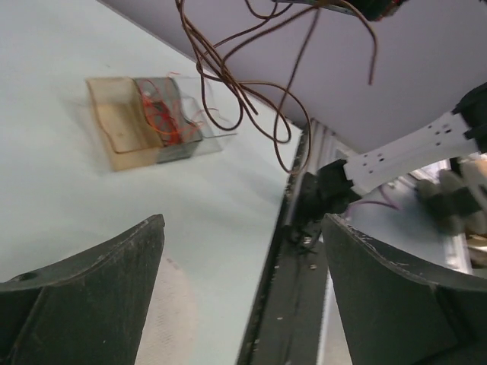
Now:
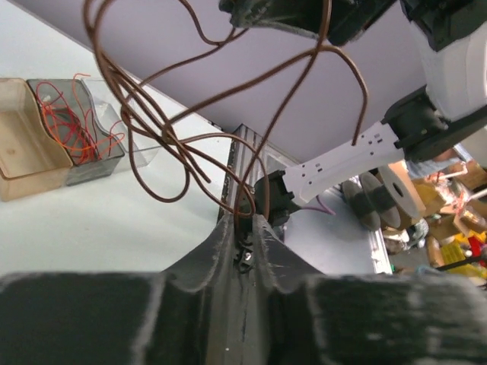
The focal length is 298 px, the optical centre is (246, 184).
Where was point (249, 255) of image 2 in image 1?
[308, 239]
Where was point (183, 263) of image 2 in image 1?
on the gripper
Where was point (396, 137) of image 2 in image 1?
[467, 127]
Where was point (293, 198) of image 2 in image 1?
[352, 186]
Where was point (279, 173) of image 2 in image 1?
[341, 162]
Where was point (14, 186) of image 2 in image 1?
[121, 159]
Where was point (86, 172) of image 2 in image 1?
[172, 153]
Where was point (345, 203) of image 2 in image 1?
[421, 203]
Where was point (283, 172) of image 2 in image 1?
[345, 161]
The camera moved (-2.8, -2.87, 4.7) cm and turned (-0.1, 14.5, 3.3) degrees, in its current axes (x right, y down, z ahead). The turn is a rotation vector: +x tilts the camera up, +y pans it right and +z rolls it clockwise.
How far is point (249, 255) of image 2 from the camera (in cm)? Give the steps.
In image 1: (308, 239)
Lens distortion: small
With the camera's turn undone = (308, 239) rotated by (0.1, -14.5, -3.3) degrees = (235, 236)
Disparity in y = 236 − 255 = -19 px
Pixels from centre = 236 − 184 = 52 px
Depth = (focal length × move down − pixels from centre × move ahead) ÷ disparity = (298 × (-2.87) − 52 × 4.7) ÷ (-19) = (-855.26 − 244.4) ÷ (-19) = -1099.66 ÷ (-19) = 57.9 cm
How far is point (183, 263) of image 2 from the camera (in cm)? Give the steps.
In image 1: it moves with the camera, so can't triangulate
Estimated depth ≈ 8.7 cm
